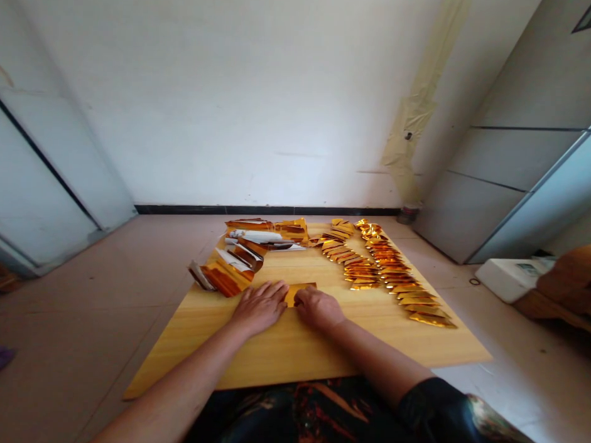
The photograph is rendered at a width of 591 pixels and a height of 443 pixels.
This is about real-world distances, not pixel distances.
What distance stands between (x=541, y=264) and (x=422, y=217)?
79.3 cm

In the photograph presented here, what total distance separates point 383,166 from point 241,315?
171.4 centimetres

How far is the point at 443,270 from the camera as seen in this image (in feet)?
4.098

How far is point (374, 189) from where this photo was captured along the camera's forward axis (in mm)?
1758

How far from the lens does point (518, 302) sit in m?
0.938

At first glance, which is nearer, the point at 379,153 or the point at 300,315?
the point at 300,315

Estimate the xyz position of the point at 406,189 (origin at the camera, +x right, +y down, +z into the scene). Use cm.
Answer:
(101.8, -38.6, 169.3)

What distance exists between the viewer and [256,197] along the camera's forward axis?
5.862 ft

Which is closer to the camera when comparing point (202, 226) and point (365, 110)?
point (365, 110)

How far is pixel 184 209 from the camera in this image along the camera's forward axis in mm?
1852

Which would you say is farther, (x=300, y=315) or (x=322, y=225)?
(x=322, y=225)

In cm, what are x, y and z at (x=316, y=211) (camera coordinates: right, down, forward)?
(21.5, -13.1, 194.0)

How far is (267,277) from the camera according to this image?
53.3cm

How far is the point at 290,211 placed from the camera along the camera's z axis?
190.2 cm

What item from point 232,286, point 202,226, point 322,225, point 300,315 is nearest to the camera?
point 300,315

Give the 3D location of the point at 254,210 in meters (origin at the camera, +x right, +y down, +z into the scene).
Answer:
(-0.362, -0.142, 1.881)

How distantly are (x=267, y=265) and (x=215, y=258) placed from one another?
14.2 centimetres

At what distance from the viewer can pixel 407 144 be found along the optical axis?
4.742 feet

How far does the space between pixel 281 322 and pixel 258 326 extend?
2.50 inches

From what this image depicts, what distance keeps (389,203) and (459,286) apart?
1.075 m

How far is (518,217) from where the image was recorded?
0.964 metres

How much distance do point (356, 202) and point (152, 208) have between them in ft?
5.897

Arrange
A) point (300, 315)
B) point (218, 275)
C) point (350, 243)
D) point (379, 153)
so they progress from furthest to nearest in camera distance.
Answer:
1. point (379, 153)
2. point (350, 243)
3. point (218, 275)
4. point (300, 315)
